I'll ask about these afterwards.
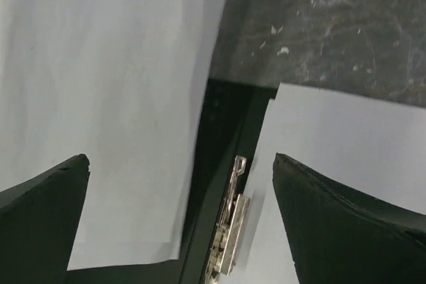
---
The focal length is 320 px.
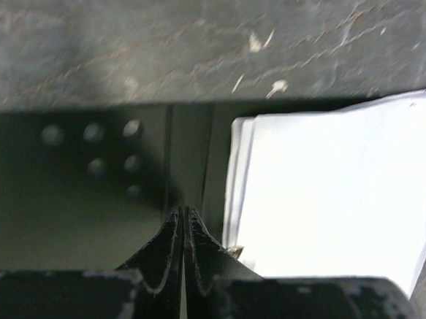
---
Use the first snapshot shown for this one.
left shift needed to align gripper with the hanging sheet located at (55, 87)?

Yep.

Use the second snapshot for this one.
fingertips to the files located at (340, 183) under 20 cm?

Yep.

